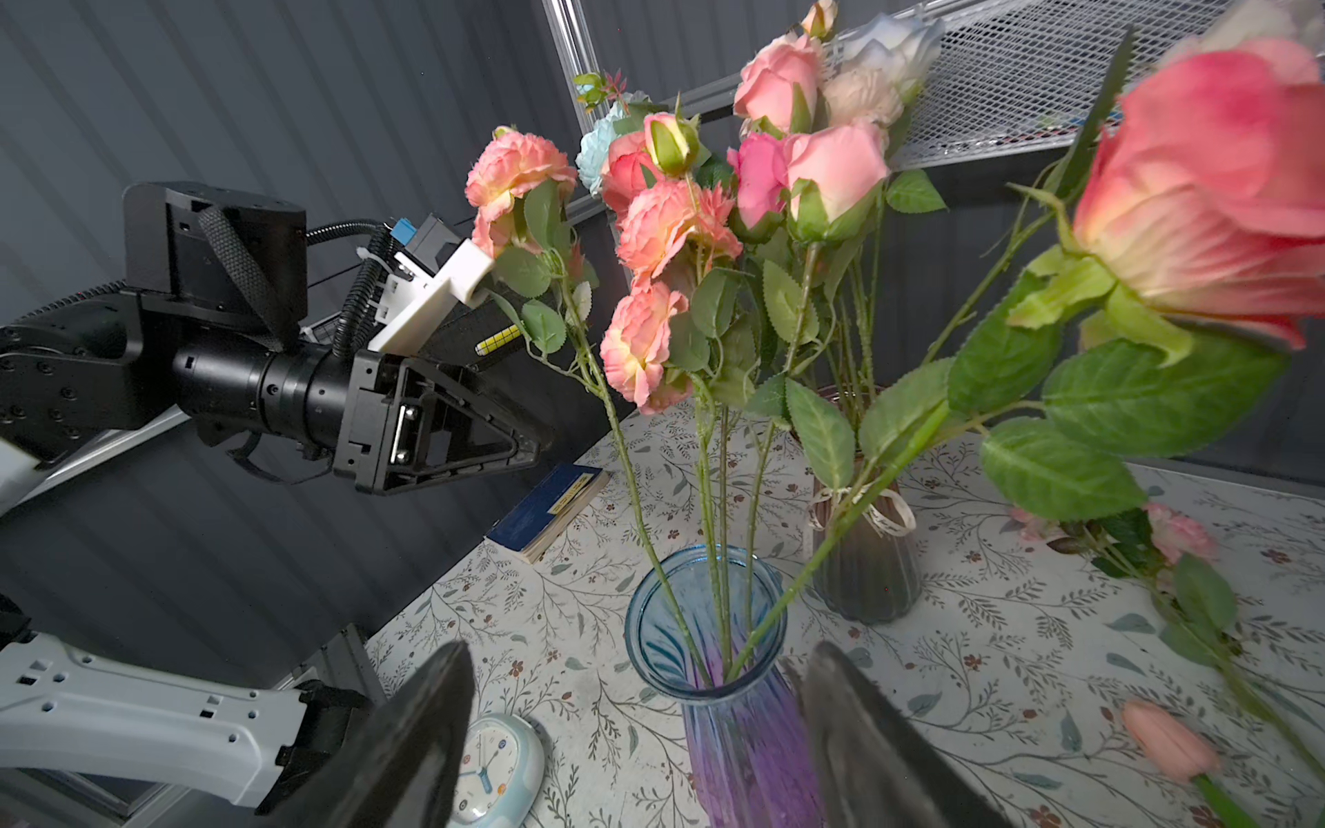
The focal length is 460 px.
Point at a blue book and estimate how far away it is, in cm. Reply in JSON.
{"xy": [559, 498], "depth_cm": 77.2}
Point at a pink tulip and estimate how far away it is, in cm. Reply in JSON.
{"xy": [1175, 748], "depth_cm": 33.1}
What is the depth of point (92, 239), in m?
0.476
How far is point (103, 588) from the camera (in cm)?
52.7
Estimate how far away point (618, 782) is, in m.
0.425
